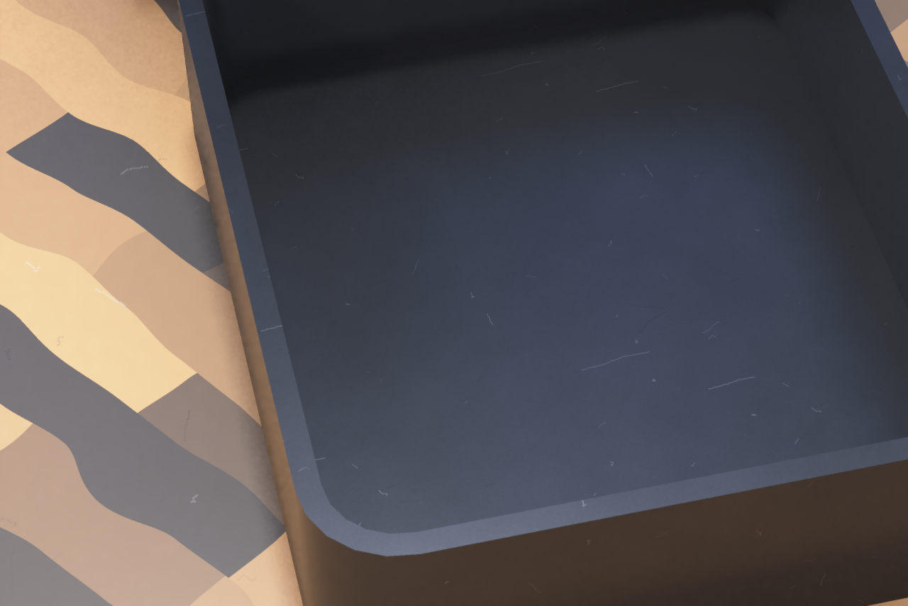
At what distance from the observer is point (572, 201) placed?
3.096 feet

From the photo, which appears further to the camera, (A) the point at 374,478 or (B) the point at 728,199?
(B) the point at 728,199

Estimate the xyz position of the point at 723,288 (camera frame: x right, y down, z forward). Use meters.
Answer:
(0.092, -0.005, 0.915)

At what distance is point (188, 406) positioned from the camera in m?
0.889

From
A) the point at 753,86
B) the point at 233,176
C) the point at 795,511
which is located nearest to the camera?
the point at 795,511

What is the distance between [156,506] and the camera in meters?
0.862

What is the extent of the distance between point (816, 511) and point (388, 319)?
0.607 ft

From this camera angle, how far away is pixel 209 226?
3.093ft

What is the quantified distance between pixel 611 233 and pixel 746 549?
0.566 ft

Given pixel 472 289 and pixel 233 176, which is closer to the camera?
pixel 233 176

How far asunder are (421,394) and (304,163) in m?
0.115

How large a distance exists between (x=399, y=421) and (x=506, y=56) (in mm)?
177

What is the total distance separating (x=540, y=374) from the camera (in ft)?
2.925

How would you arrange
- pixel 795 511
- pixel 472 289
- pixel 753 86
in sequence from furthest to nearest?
pixel 753 86, pixel 472 289, pixel 795 511

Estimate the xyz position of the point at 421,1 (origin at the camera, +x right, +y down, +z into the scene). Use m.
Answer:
(-0.012, -0.110, 0.979)

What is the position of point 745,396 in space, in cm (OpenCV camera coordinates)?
(9.6, 3.1, 88.4)

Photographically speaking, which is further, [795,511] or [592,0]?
[592,0]

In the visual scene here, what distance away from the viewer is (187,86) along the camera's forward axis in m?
0.990

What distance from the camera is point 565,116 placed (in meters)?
0.971

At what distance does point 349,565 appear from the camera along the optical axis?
0.768 meters

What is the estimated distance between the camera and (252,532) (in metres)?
0.854

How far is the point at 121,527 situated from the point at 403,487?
0.298 feet

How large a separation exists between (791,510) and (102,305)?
0.264 meters
